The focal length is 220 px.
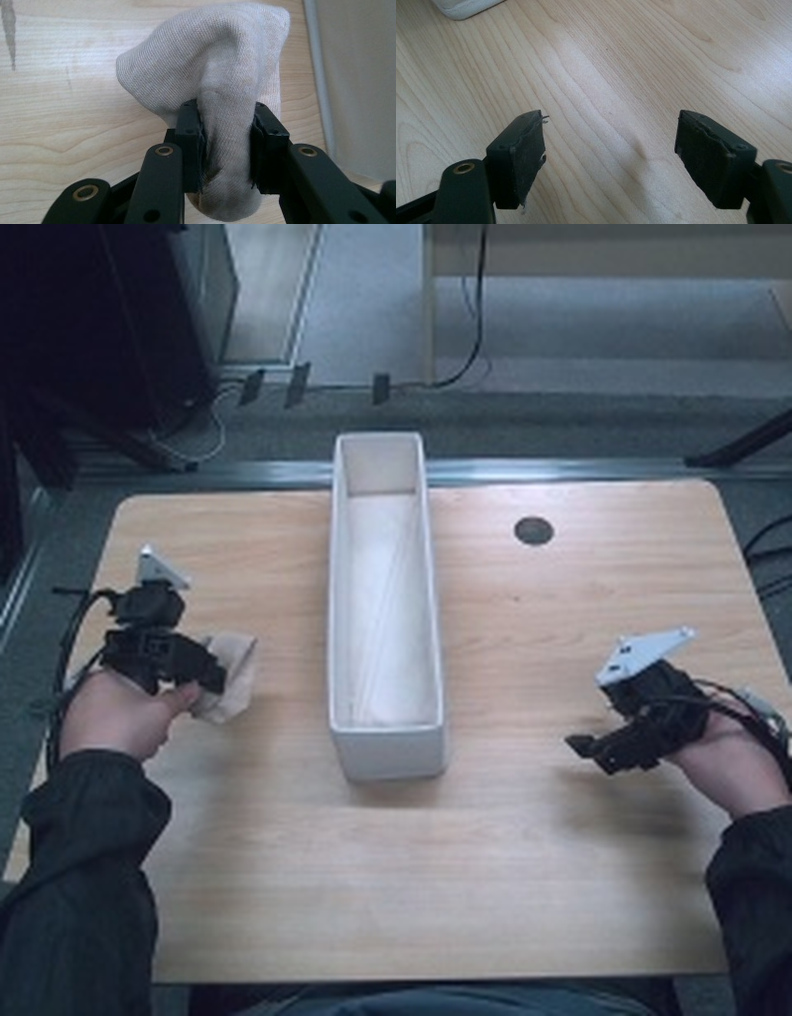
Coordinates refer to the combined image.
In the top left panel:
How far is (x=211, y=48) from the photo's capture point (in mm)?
90

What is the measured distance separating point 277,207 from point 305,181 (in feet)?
0.520

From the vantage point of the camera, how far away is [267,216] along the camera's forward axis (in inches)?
7.67

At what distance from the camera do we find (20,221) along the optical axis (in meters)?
0.158

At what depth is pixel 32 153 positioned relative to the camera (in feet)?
0.521

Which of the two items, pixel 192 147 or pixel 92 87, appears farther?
pixel 92 87

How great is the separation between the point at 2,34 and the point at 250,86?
0.587 feet

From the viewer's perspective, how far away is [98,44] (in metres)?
0.165

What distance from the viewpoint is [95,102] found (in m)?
0.166

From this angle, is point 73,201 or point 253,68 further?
point 253,68

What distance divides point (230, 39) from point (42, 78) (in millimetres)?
147

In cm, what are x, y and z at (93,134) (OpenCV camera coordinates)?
(-8.0, 1.7, 16.6)

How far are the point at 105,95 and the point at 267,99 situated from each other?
0.122 meters

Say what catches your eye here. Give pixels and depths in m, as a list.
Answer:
- bunched beige sock (213, 95): 0.085 m

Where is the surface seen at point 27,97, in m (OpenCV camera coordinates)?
(-0.124, -0.010, 0.157)

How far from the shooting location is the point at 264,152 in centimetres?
7.9

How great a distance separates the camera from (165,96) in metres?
0.104
